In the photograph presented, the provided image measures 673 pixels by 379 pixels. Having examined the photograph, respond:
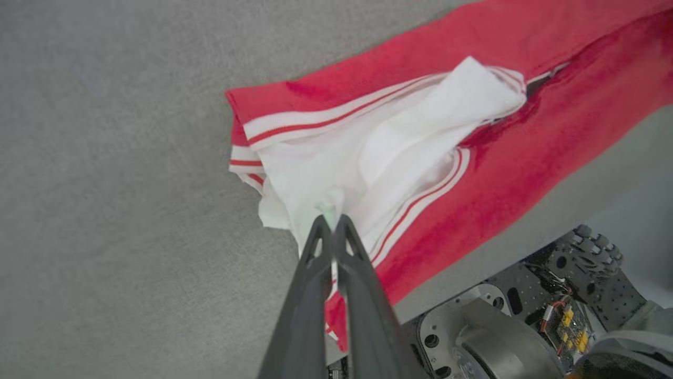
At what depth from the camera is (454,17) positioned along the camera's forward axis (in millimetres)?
193

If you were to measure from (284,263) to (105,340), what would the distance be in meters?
0.157

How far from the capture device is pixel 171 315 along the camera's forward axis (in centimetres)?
20.2

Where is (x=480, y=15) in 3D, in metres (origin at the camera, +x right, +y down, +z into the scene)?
(0.112, -0.128, 0.194)

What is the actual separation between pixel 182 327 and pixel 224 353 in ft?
0.133

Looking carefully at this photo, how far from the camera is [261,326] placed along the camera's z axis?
8.33 inches

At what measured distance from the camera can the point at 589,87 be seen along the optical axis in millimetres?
216

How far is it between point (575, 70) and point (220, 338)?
15.02 inches

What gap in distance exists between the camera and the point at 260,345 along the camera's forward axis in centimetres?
21.4

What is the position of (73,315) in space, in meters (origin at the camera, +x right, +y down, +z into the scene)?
(-0.208, 0.107, 0.193)

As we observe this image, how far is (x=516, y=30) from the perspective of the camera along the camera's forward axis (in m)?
0.198

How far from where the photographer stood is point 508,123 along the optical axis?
0.714 ft

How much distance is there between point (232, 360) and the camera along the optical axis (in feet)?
0.697

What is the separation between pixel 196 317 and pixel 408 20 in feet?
0.959
